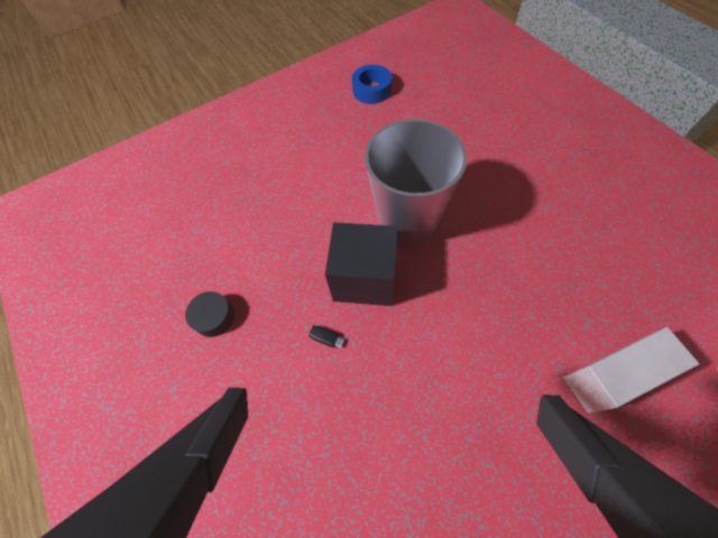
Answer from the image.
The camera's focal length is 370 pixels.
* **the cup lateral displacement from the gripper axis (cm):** right by 3.7
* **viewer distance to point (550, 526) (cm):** 26.9
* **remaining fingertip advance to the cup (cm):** 27.0
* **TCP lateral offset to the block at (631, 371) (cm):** right by 18.5
